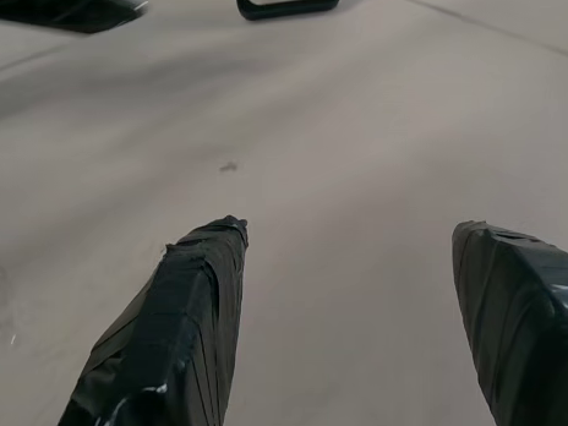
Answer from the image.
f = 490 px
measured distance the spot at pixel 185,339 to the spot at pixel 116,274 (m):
0.142
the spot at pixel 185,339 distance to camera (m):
0.061
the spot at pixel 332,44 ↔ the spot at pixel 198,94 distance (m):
0.094
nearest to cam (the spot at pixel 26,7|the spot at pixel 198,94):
spot at pixel 26,7
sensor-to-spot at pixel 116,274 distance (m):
0.193
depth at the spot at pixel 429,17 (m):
0.320
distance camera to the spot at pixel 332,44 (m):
0.308
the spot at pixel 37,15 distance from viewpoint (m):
0.223
